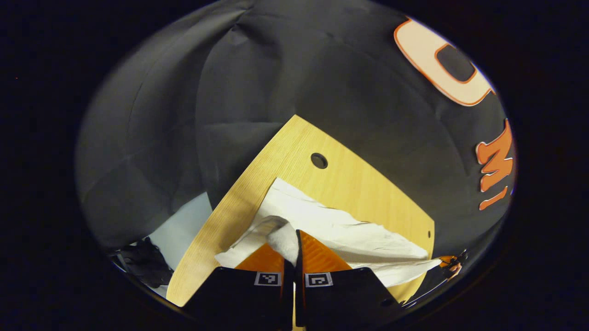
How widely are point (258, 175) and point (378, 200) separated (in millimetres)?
401

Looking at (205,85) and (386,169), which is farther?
(386,169)

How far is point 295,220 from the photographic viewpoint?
293 millimetres

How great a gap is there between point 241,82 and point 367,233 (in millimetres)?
558

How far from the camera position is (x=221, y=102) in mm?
328

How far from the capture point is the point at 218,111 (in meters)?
0.350

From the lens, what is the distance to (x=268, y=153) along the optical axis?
0.352 metres

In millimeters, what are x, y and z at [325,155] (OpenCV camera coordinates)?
(95, -43, 435)

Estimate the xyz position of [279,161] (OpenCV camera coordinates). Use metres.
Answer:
(-0.035, -0.018, 0.353)

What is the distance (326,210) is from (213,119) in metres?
0.421

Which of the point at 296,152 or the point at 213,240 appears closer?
the point at 213,240

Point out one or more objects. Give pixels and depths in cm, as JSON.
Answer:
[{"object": "pale wood-grain desk", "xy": [294, 143], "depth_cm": 40.7}, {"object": "trousers", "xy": [349, 230], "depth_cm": 32.0}]

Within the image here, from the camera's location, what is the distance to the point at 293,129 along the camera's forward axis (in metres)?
0.434

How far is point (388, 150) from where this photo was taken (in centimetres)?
41.0

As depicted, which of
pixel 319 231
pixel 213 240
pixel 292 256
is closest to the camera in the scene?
pixel 292 256

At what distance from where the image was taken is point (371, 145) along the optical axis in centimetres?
43.6

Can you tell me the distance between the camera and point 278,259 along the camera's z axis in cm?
8.7

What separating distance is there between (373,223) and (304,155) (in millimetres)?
302
